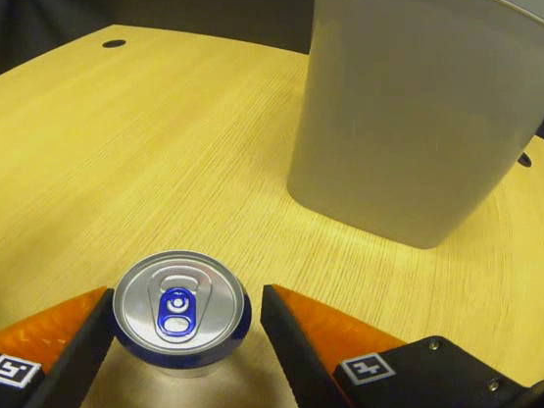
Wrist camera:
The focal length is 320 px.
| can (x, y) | <180, 308> |
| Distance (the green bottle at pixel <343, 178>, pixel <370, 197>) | not visible |
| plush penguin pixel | no plush penguin in this image |
